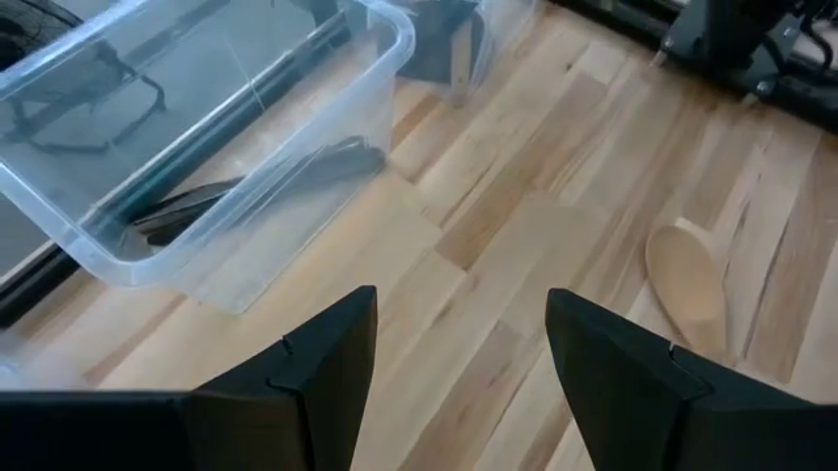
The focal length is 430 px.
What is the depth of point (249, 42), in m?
0.418
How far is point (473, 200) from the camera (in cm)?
41.7
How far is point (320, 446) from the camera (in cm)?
6.6
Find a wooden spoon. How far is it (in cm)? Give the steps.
Pixel: (685, 276)
Edge pixels: (657, 230), (725, 348)
Span in the image = sqrt((725 - 657)^2 + (348 - 230)^2) = 136 px
Physical span ≈ 11.6 cm
Distance = focal length * physical span / span in the image = 430 * 11.6 / 136 = 36.7 cm
